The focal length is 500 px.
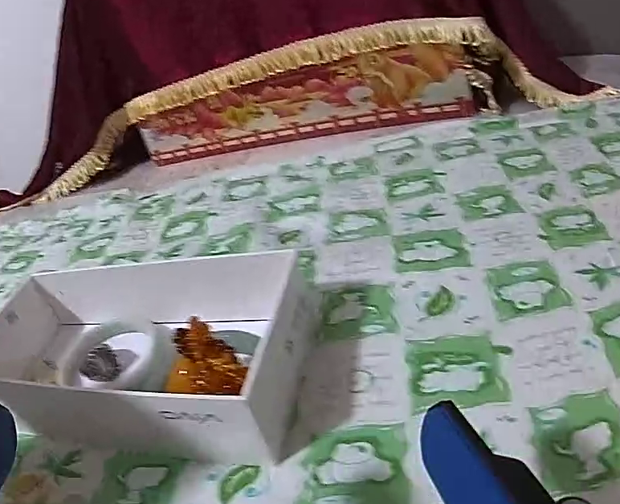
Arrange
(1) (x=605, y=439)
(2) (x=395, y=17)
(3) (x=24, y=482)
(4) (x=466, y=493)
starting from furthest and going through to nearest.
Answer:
(2) (x=395, y=17) → (3) (x=24, y=482) → (1) (x=605, y=439) → (4) (x=466, y=493)

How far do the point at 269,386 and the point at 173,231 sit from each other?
9.56 inches

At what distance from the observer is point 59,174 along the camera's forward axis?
597mm

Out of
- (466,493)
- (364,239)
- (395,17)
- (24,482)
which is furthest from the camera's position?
(395,17)

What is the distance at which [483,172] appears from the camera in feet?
1.18

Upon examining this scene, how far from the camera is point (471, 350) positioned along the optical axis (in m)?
0.22

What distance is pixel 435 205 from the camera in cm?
33.5

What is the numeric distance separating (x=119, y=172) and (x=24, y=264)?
24.9 cm

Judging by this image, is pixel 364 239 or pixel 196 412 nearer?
pixel 196 412

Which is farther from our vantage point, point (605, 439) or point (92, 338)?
point (92, 338)

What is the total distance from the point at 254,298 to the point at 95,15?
1.463 ft

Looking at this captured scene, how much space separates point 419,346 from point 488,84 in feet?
1.15

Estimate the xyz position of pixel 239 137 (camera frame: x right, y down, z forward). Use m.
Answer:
(-0.079, -0.134, 0.562)

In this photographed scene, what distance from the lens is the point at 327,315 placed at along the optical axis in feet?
0.86

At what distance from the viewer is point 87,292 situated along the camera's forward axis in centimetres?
28.4

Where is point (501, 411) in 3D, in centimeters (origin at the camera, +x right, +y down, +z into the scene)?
(8.0, 6.3, 18.3)

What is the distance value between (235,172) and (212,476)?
0.33m

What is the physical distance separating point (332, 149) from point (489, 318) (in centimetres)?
28.1

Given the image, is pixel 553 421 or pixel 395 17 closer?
pixel 553 421

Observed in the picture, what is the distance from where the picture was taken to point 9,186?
0.96 metres

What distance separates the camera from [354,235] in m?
0.33

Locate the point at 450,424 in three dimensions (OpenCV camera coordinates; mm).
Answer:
(32, 37, 100)

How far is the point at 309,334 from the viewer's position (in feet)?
0.80
